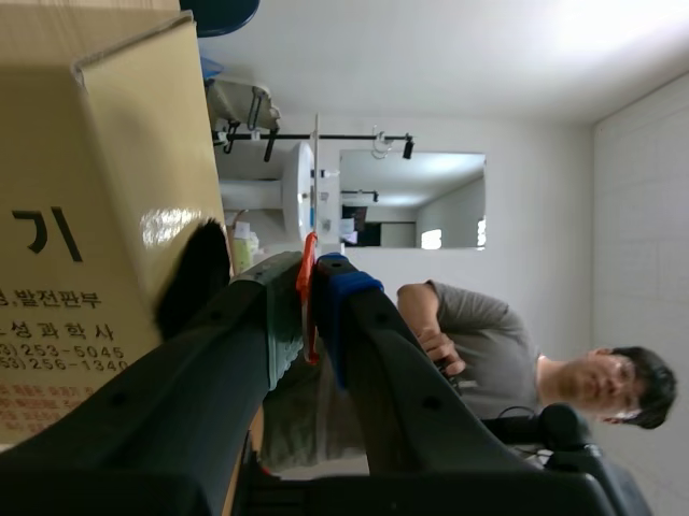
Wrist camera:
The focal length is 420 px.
dist the person @ [484, 356] to the box @ [98, 183]? A rough figure will do.
roughly 1.0 meters
dist the spot at pixel [75, 200] to the spot at pixel [271, 160]? A rough figure will do.
roughly 2.3 meters
dist the spot at pixel [468, 76] to the spot at pixel [292, 101]? A rough figure will do.
roughly 1.0 meters
dist the spot at pixel [300, 130] to the spot at pixel [429, 154]? A rough figure will do.
roughly 0.8 meters
Range to the spot at pixel [271, 160]? A rough figure will do.
It's roughly 2.4 meters from the lens.
